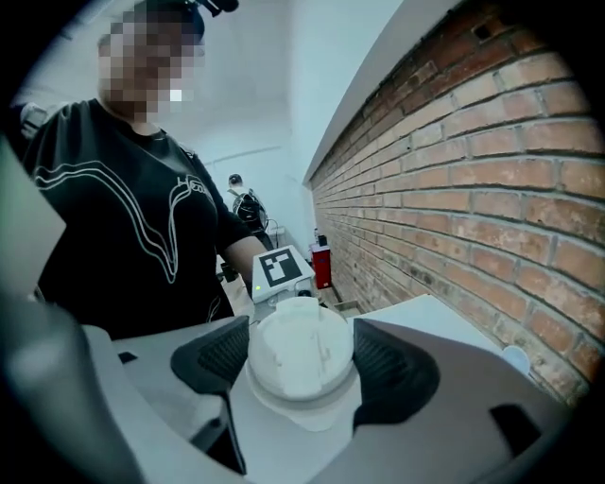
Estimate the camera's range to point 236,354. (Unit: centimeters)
7.1 centimeters
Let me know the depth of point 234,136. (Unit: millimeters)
1964 millimeters
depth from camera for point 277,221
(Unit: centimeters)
234.2 centimeters
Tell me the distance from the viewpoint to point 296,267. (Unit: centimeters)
20.1 centimeters
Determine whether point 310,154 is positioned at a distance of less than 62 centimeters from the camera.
no
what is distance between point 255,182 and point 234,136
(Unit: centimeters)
94.6 centimeters
